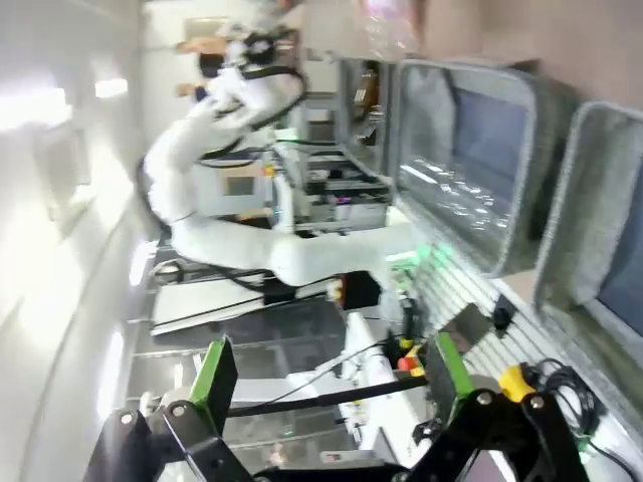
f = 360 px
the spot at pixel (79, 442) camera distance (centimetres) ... 196
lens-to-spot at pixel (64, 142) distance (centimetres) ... 240
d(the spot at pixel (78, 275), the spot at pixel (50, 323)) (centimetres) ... 67
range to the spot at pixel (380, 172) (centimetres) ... 63
